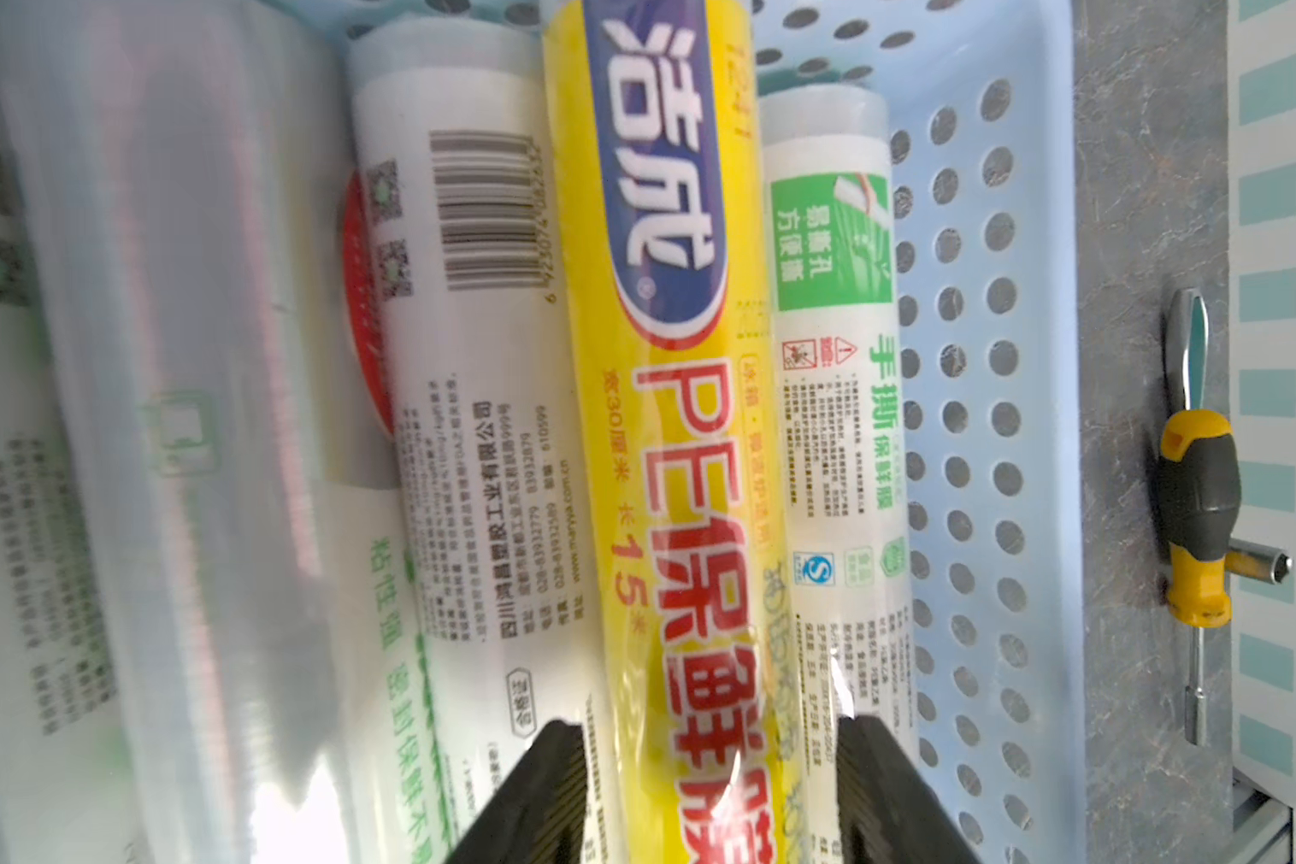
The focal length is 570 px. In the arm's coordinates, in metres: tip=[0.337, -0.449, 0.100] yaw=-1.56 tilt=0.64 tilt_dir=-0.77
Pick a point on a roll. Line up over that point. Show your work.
Roll: pixel (167, 89)
Where the gripper would land: (677, 731)
Offset right in the picture ≈ -0.076 m
Offset up in the picture ≈ 0.103 m
Picture right, in the arm's axes = (cos(yaw), sin(yaw)) = (cos(-1.56), sin(-1.56)) = (0.011, -1.000)
Picture up, in the arm's axes = (-sin(yaw), cos(yaw)) = (1.000, 0.011)
Move = offset right × picture right + offset up × picture up = -0.076 × (0.011, -1.000) + 0.103 × (1.000, 0.011) = (0.102, 0.077) m
Goal = tip + move = (0.337, -0.449) + (0.102, 0.077) = (0.439, -0.372) m
Length of the move = √(0.102² + 0.077²) = 0.128 m
Already lined up (within 0.02 m)? 0.128 ≥ 0.02, so no
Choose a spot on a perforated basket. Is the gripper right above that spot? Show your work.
Perforated basket: pixel (936, 17)
Where the gripper would land: (677, 731)
Offset right in the picture ≈ 0.064 m
Offset up in the picture ≈ 0.135 m
Picture right, in the arm's axes = (cos(yaw), sin(yaw)) = (cos(-1.56), sin(-1.56)) = (0.011, -1.000)
Picture up, in the arm's axes = (-sin(yaw), cos(yaw)) = (1.000, 0.011)
Move = offset right × picture right + offset up × picture up = 0.064 × (0.011, -1.000) + 0.135 × (1.000, 0.011) = (0.136, -0.063) m
Goal = tip + move = (0.337, -0.449) + (0.136, -0.063) = (0.473, -0.512) m
Length of the move = √(0.136² + (-0.063)²) = 0.150 m
Lined up (within 0.02 m)? 0.150 ≥ 0.02, so no
